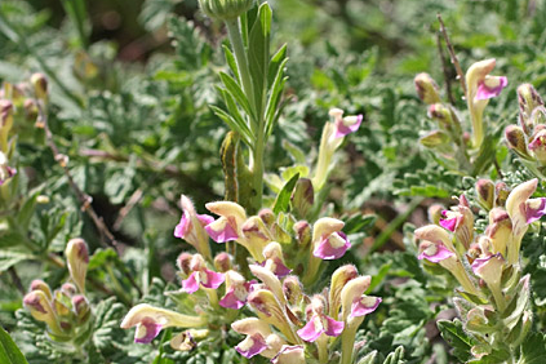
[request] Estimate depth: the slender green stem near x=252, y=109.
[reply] About 47.0 centimetres.
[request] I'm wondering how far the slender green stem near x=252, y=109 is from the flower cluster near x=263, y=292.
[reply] About 6.6 centimetres.
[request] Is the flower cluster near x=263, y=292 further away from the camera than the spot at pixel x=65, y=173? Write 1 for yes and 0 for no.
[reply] 0
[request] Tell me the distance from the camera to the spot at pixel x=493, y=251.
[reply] About 43.1 centimetres.
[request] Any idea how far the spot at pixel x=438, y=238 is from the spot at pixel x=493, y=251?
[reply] About 1.8 centimetres.
